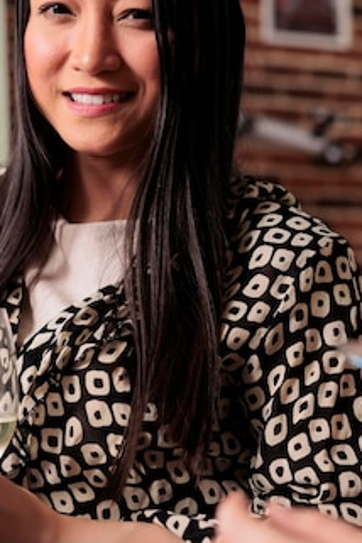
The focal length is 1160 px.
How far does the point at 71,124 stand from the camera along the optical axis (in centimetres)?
144

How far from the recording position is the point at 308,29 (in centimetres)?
439

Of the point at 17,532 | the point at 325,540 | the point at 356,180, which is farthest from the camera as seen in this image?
the point at 356,180

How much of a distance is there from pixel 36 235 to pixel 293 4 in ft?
10.1

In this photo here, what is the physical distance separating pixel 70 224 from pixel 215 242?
234mm

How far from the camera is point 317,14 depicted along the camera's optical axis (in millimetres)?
4407

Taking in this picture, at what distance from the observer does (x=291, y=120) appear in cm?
437

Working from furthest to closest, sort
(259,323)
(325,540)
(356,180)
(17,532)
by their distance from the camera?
(356,180) → (259,323) → (17,532) → (325,540)

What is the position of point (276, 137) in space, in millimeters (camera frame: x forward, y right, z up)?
(4182, 342, 478)

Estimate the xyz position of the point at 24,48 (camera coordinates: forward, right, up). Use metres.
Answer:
(1.52, -0.20, 0.29)

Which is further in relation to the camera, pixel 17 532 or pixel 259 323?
pixel 259 323

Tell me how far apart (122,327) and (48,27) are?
1.27ft

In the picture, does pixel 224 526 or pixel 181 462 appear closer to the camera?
pixel 224 526

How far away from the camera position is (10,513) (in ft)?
3.52

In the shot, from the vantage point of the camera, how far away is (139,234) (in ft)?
4.66

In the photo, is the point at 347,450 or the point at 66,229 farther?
the point at 66,229

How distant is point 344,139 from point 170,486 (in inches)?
129

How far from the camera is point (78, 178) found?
157cm

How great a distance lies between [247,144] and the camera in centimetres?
421

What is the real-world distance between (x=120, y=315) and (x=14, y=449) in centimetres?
20

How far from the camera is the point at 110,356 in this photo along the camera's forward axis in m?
1.34

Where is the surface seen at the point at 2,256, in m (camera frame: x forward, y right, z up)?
(1.48, -0.23, 0.02)

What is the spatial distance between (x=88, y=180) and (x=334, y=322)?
42 cm
